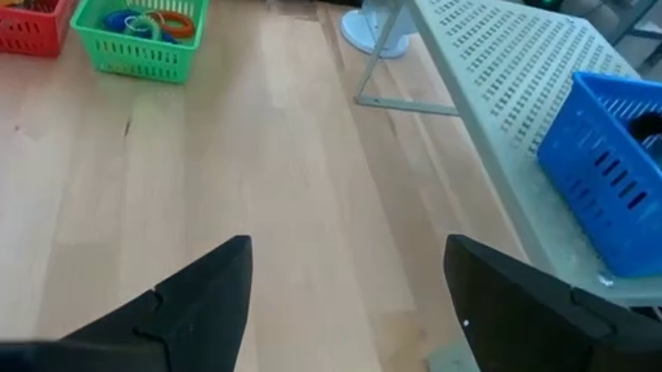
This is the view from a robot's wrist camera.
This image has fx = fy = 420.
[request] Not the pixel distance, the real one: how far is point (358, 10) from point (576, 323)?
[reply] 632mm
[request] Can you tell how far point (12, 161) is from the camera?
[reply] 329mm
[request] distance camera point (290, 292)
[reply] 333mm
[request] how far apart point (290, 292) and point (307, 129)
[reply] 191mm
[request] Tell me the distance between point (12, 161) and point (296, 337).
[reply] 271mm
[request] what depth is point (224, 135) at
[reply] 414mm
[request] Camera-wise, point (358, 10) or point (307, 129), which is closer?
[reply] point (307, 129)
